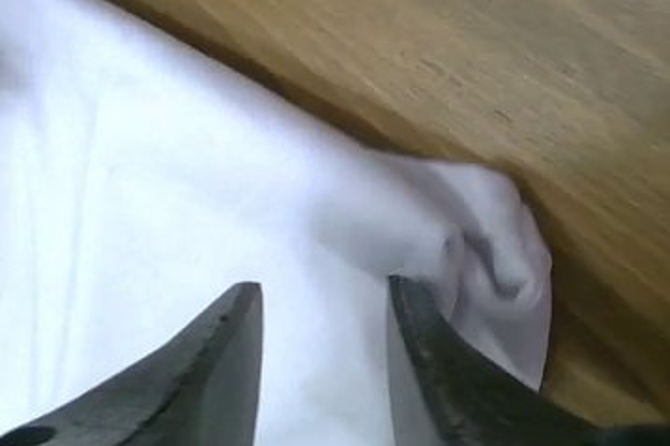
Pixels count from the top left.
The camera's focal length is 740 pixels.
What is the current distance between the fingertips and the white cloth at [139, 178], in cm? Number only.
8.4

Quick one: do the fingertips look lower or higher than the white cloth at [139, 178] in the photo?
lower

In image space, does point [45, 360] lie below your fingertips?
yes

